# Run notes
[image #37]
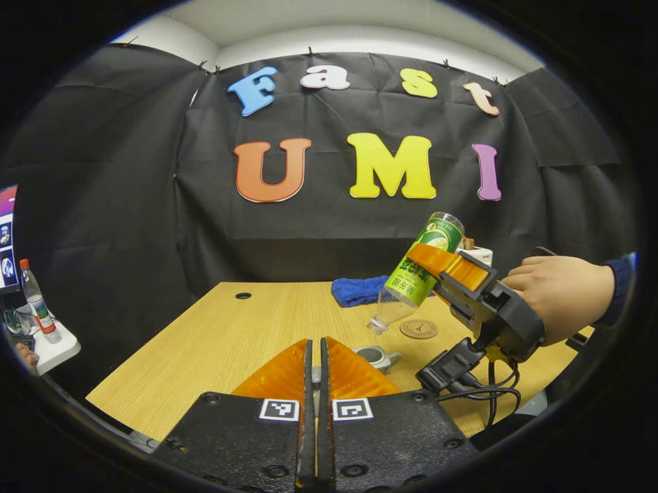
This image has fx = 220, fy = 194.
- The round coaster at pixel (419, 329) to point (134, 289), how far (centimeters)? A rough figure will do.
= 87
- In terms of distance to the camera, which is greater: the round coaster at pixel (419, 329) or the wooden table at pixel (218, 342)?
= round coaster
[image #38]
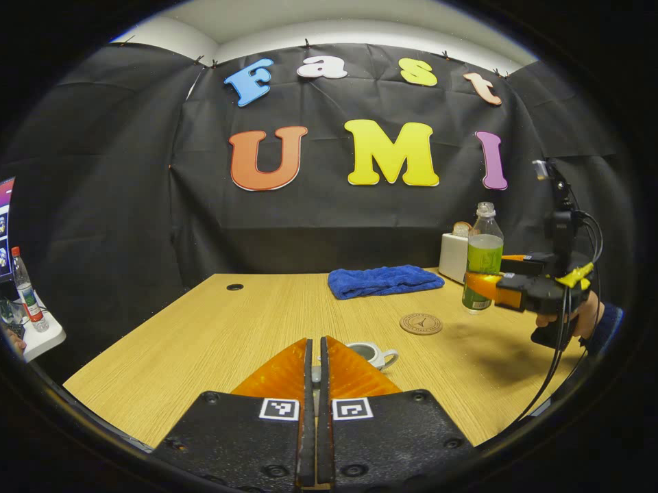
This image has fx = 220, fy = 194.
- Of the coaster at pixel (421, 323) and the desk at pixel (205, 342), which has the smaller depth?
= desk
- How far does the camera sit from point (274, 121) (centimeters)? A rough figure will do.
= 72
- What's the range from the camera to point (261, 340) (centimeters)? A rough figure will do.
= 34
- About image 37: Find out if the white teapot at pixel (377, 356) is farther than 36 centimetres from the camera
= No
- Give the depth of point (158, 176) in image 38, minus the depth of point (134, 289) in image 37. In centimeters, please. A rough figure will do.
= 10
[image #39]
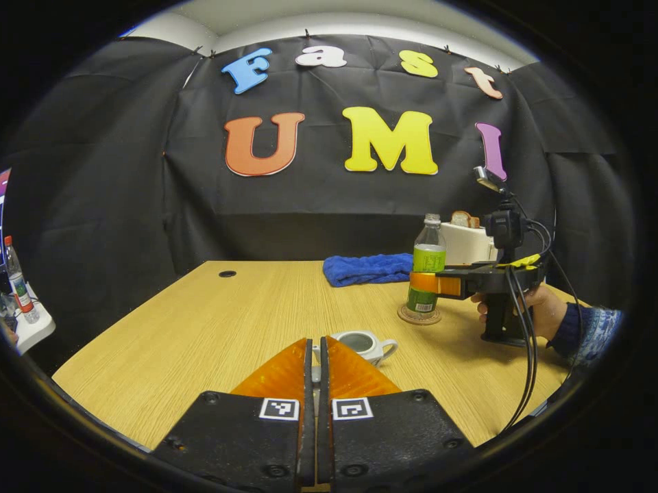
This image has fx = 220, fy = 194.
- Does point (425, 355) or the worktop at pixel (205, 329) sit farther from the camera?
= worktop at pixel (205, 329)
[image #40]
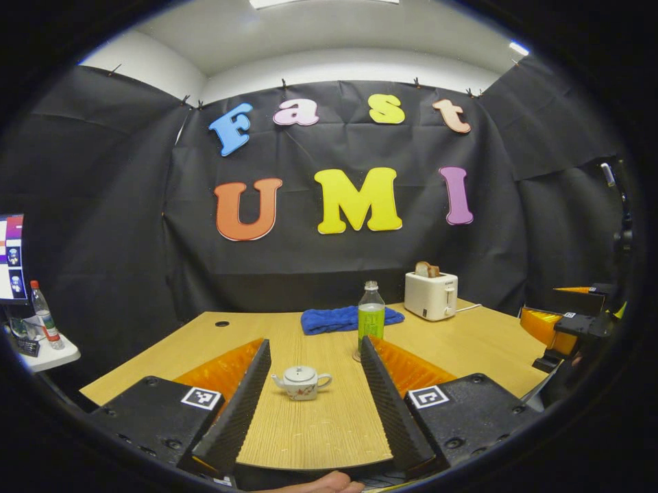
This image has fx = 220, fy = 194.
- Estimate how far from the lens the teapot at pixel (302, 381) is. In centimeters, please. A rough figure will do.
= 28
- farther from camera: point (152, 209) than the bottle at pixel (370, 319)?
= Yes
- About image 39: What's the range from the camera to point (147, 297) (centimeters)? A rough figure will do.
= 57
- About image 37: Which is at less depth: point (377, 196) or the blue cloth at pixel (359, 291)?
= blue cloth at pixel (359, 291)
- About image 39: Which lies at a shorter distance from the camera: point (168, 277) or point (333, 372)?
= point (333, 372)
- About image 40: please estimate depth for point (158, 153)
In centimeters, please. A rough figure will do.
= 74
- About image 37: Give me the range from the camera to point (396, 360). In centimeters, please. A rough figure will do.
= 31
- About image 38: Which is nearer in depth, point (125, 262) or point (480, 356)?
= point (480, 356)
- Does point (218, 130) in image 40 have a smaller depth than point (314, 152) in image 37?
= No
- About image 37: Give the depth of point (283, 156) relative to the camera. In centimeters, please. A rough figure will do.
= 77
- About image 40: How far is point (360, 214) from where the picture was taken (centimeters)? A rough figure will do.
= 85
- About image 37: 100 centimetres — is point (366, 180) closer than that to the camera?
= Yes
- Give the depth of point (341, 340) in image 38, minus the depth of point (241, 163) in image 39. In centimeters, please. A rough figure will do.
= -34
